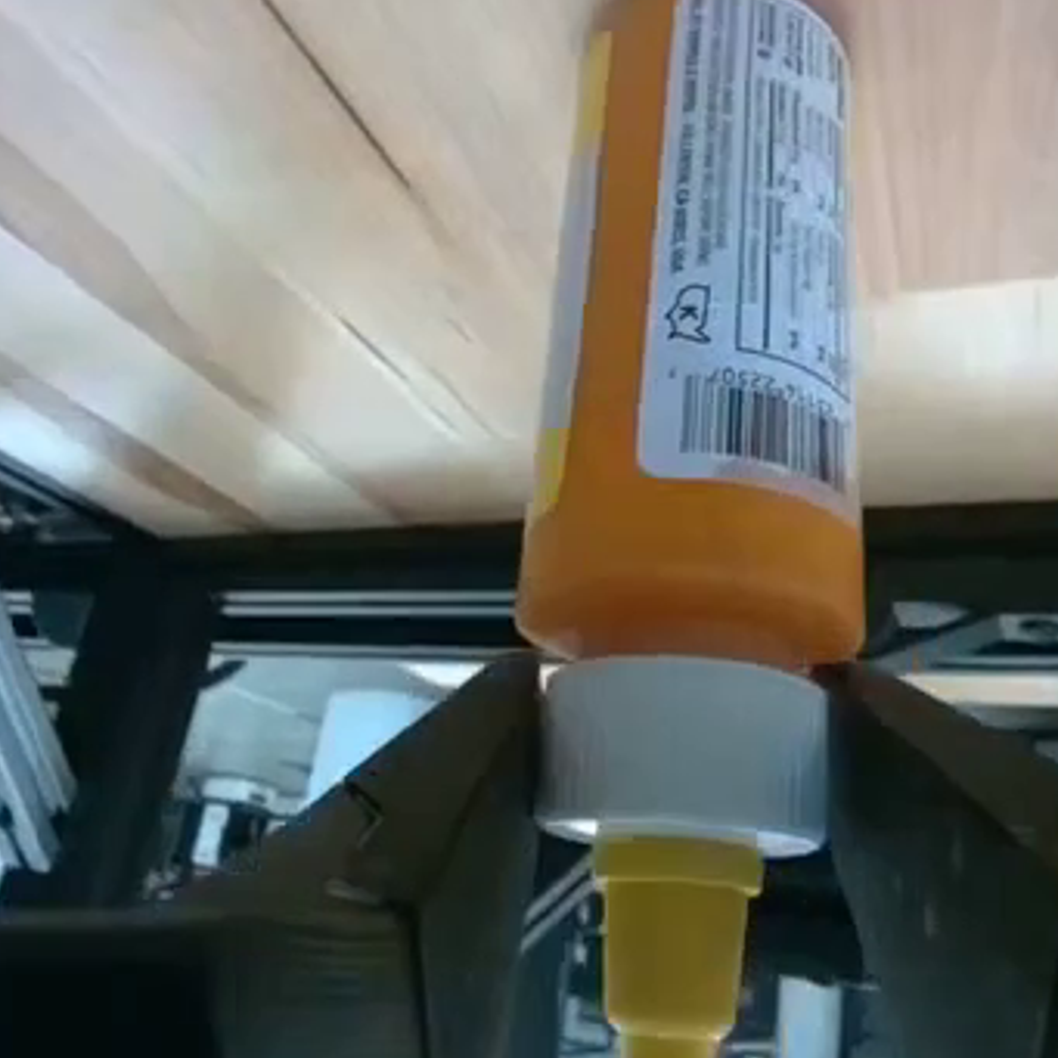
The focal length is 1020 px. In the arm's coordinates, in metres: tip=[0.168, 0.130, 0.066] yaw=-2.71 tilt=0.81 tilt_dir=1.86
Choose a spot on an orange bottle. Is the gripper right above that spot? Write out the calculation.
Orange bottle: pixel (708, 324)
Where the gripper would land: (762, 168)
Error right in the image ≈ -0.005 m
Error up in the image ≈ 0.028 m, after correcting for the viewing angle (in raw pixels, the point is below the landing spot)
Image right, in the arm's axes = (cos(yaw), sin(yaw)) = (cos(-2.71), sin(-2.71)) = (-0.908, -0.418)
Image up, in the arm's axes = (-sin(yaw), cos(yaw)) = (0.418, -0.908)
Move = error right × image right + error up × image up = -0.005 × (-0.908, -0.418) + 0.028 × (0.418, -0.908) = (0.016, -0.023) m
Goal = tip + move = (0.168, 0.130) + (0.016, -0.023) = (0.184, 0.107) m
Length of the move = √(0.016² + (-0.023)²) = 0.028 m
Lined up (within 0.02 m)? 0.028 ≥ 0.02, so no
